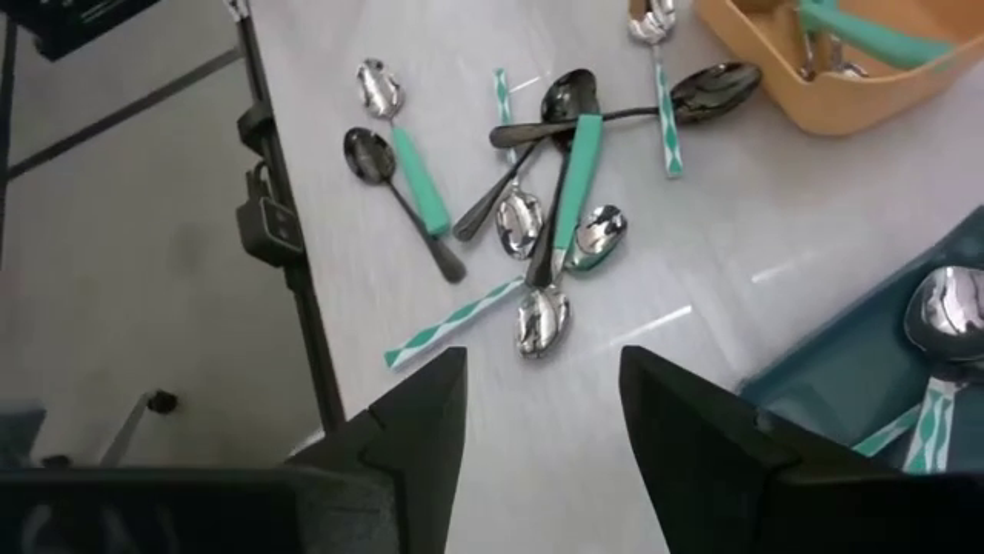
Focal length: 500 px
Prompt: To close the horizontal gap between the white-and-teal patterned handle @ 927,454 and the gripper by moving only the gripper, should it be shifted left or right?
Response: right

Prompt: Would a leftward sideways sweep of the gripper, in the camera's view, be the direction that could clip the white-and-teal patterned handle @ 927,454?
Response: no

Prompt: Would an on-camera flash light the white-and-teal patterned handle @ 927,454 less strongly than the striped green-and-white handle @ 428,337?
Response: no

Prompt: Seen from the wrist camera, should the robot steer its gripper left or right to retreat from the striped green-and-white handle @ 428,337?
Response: right

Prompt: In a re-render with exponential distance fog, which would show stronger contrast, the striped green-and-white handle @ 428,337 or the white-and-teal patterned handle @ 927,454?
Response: the white-and-teal patterned handle

